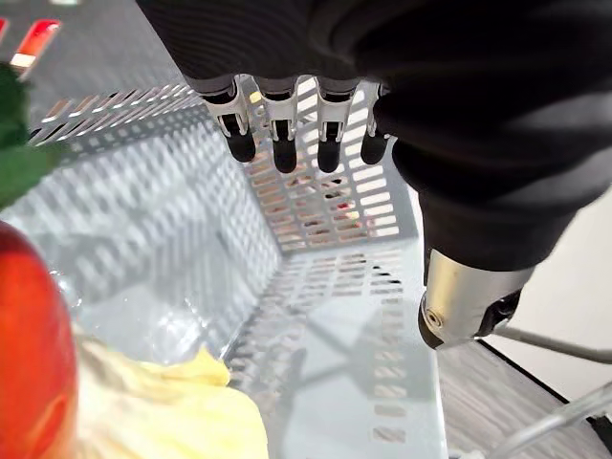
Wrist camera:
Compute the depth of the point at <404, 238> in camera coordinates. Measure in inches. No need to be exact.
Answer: About 14 inches
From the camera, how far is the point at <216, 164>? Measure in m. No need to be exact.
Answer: About 0.34 metres
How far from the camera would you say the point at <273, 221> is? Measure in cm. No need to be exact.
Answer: About 40 centimetres
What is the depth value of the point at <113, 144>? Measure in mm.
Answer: About 237 millimetres
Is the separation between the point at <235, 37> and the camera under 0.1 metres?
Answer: Yes
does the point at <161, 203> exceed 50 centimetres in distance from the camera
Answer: No
